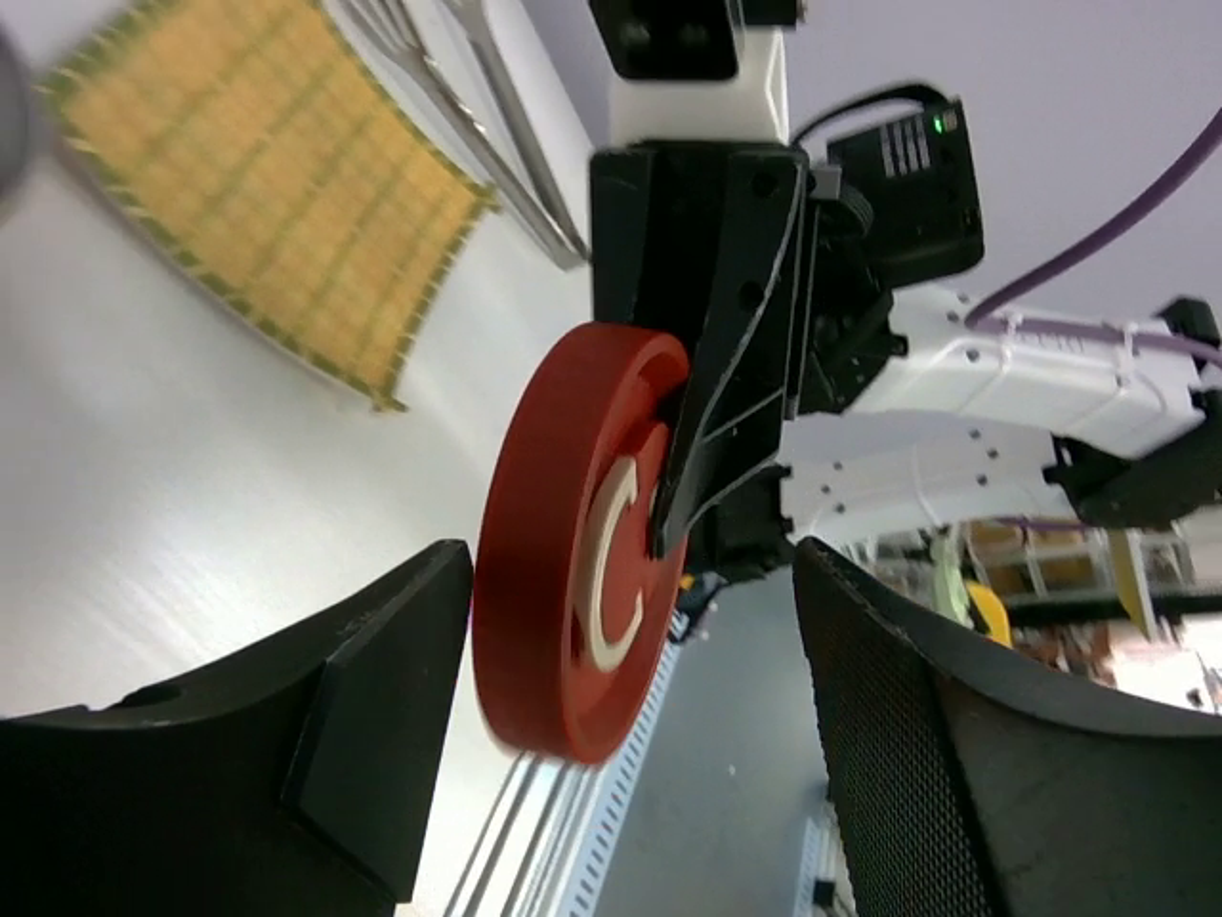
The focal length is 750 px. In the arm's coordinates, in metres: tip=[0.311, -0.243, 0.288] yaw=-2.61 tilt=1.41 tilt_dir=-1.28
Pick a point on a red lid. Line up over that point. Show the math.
Red lid: at (575, 554)
Going straight down, the gripper lands at: (70, 661)
Error right in the picture ≈ -0.006 m (measured parallel to the ground, though from here the point appears right of the landing spot)
Error up in the picture ≈ 0.000 m
Picture right, in the arm's axes = (cos(yaw), sin(yaw)) = (cos(-2.61), sin(-2.61)) = (-0.862, -0.507)
Picture up, in the arm's axes = (-sin(yaw), cos(yaw)) = (0.507, -0.862)
Move = error right × picture right + error up × picture up = -0.006 × (-0.862, -0.507) + 0.000 × (0.507, -0.862) = (0.005, 0.003) m
Target = tip + move = (0.311, -0.243) + (0.005, 0.003) = (0.316, -0.240) m
Distance to move = √(0.005² + 0.003²) = 0.006 m
Lined up before moving (within 0.02 m)? 0.006 < 0.02, so yes
